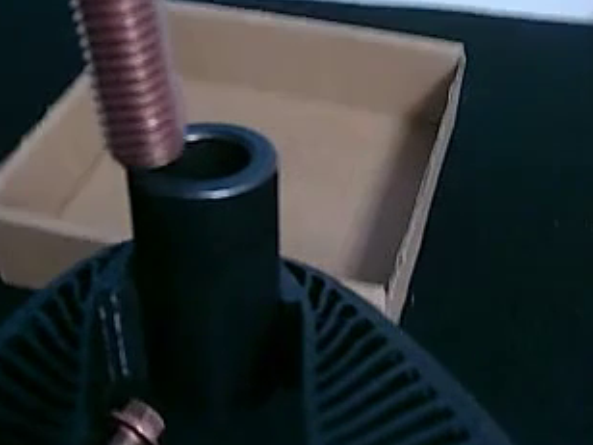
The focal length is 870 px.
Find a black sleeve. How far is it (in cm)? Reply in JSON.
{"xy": [206, 251], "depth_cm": 10.8}
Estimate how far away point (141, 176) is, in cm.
10.8
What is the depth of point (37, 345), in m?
0.10
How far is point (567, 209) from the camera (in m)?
0.37
